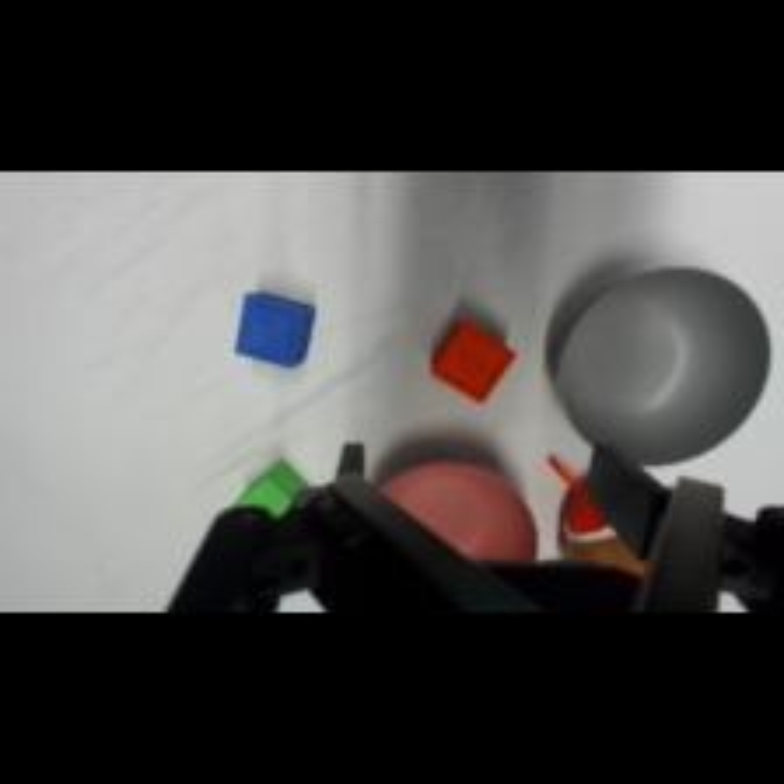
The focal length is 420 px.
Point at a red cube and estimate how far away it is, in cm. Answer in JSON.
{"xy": [470, 362], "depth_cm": 38.5}
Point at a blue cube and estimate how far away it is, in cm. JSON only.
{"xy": [274, 330], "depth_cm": 38.6}
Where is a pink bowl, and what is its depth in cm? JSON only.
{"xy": [474, 509], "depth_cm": 46.4}
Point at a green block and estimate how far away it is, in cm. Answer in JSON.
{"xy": [274, 491], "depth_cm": 42.3}
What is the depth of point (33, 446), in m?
0.474
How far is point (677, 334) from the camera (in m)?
0.417
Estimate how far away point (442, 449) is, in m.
0.458
